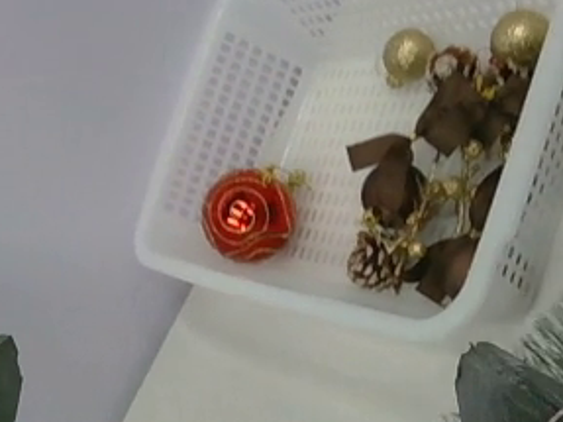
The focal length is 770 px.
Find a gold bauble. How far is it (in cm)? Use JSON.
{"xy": [407, 52], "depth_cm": 56.3}
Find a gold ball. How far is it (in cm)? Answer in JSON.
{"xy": [520, 32], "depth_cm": 48.1}
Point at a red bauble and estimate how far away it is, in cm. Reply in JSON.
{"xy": [250, 209], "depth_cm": 60.6}
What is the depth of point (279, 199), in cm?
61.0
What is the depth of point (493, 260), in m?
0.377
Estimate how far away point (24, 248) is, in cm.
66.2
